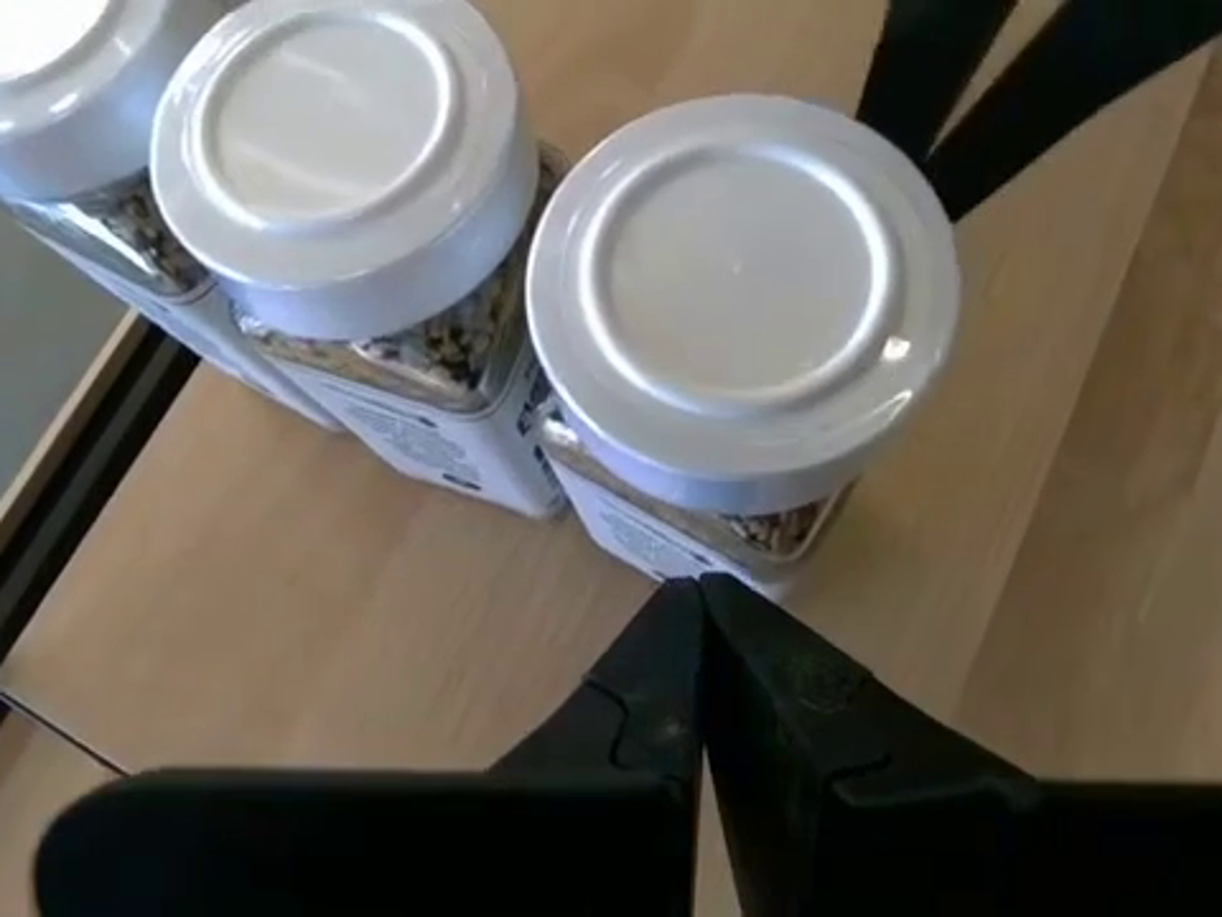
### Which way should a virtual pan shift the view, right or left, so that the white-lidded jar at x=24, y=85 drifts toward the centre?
left

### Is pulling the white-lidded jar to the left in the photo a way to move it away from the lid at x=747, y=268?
yes

